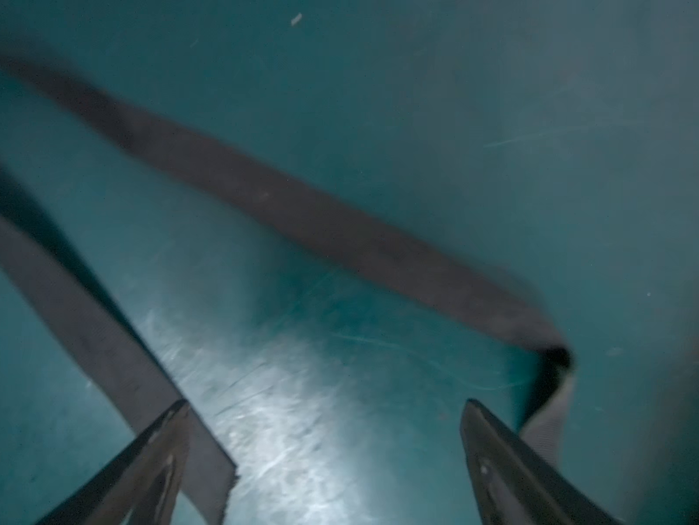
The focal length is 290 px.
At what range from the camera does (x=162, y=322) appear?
0.123 meters

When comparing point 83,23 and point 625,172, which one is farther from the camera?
point 625,172

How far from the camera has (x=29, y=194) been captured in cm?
11.0

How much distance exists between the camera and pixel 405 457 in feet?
0.491

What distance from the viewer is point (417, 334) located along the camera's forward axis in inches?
5.76

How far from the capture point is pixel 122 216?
11.7 cm

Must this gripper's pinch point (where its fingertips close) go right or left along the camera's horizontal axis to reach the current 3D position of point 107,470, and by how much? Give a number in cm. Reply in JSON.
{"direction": "left", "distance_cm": 4.6}

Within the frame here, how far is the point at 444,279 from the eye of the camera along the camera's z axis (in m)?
0.147

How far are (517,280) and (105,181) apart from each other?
19.4 centimetres

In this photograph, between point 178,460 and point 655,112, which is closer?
point 178,460

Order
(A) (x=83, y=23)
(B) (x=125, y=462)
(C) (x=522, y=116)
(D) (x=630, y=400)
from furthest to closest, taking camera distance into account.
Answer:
(D) (x=630, y=400) > (C) (x=522, y=116) > (A) (x=83, y=23) > (B) (x=125, y=462)

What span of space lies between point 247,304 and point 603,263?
18.0 cm

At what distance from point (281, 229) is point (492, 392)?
0.129 m

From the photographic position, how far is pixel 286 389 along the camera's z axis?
0.446 ft

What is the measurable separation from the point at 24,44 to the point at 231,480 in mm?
194

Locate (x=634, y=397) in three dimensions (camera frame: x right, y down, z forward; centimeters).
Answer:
(15.0, 6.6, 17.2)

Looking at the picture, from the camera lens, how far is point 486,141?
14.6 centimetres

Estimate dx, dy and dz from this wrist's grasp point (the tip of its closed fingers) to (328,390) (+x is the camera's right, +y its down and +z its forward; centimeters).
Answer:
(-0.1, 0.8, 4.5)

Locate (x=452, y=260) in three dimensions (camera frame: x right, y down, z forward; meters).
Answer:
(0.049, -0.001, 0.147)

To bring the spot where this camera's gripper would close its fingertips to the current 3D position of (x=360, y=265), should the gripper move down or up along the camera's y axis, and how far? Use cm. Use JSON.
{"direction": "up", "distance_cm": 4.7}

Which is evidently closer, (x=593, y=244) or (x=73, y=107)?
(x=73, y=107)

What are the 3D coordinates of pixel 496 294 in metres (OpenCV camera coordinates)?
(0.072, 0.014, 0.153)

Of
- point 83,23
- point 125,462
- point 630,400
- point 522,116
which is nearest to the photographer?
point 125,462

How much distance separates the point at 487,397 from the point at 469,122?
4.96 inches

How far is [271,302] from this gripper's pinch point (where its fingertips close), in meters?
0.055

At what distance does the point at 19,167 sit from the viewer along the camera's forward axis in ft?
0.355
